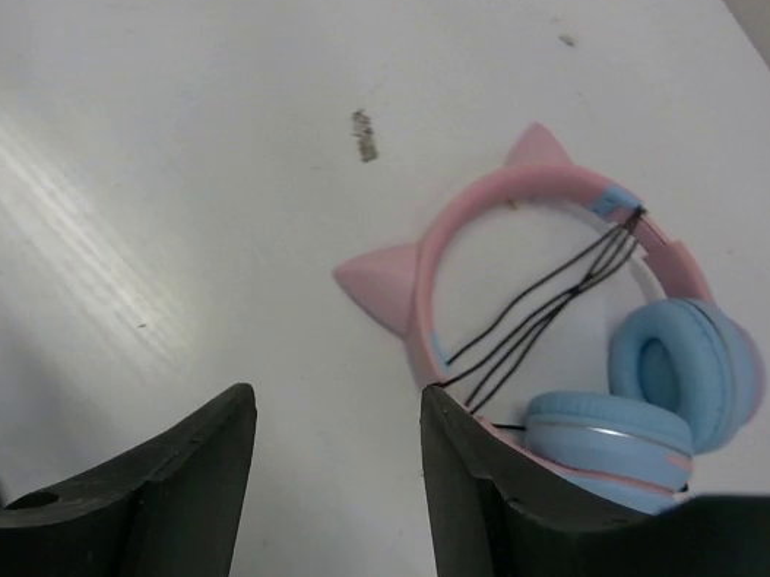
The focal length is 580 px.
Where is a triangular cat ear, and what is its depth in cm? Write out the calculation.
Location: (379, 278)
Edge pixels: (336, 280), (412, 290)
Apparent span = √((412 - 336)² + (290 - 280)²) = 77 px
True span ≈ 4.2 cm
Depth = focal length × true span / apparent span = 580 × 4.2 / 77 = 31.6 cm
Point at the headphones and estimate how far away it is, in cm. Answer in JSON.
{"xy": [684, 365], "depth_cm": 30.1}
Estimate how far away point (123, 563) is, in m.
0.07
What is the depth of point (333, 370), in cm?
31.0
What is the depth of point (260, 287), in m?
0.30
